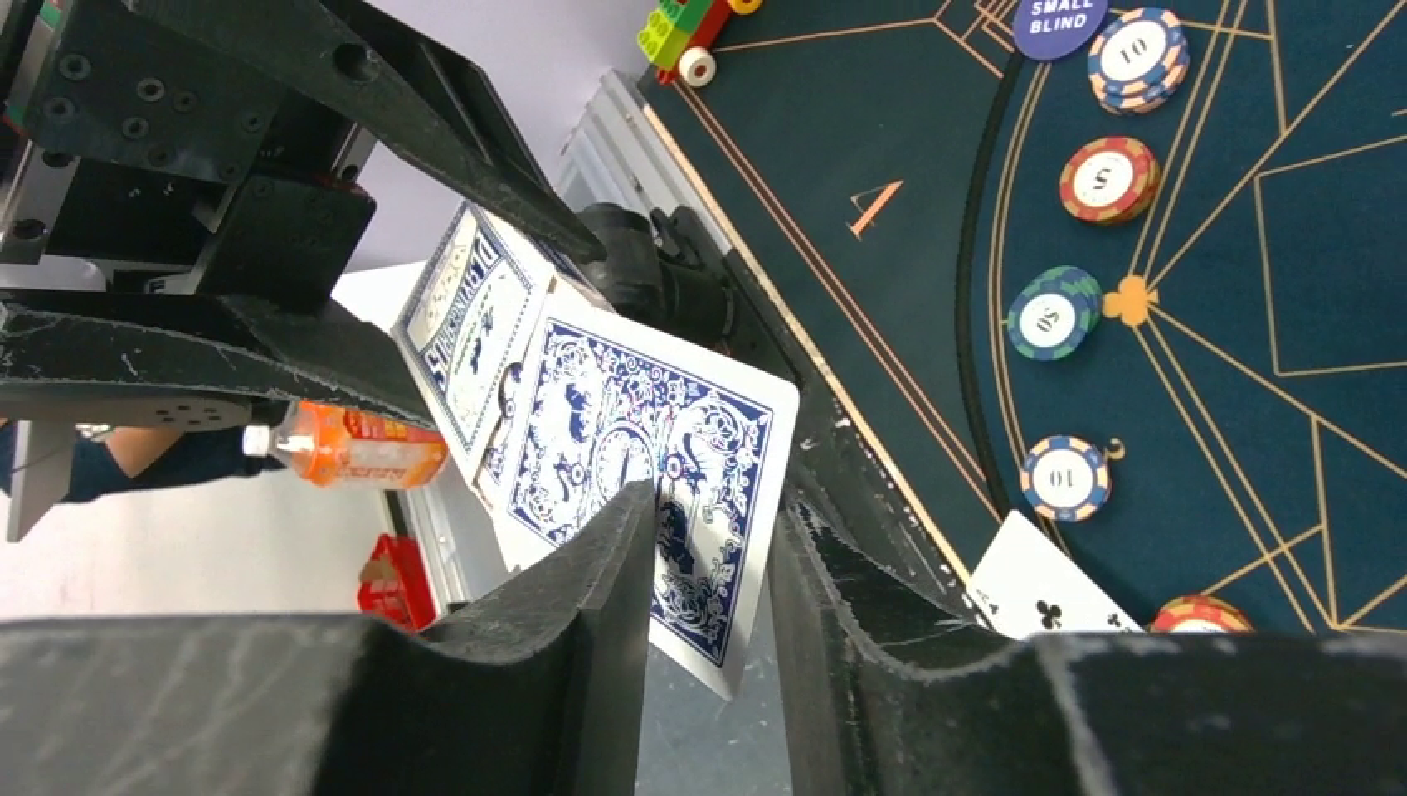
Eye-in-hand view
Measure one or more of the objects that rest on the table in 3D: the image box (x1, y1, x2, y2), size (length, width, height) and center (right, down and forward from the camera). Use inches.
poker chip: [1088, 7, 1191, 114]; [1.8, 1.5, 0.7]; [8.2, -6.3, 13.4] in
poker chip: [1005, 265, 1102, 362]; [1.8, 1.5, 0.7]; [7.0, -1.6, 14.0] in

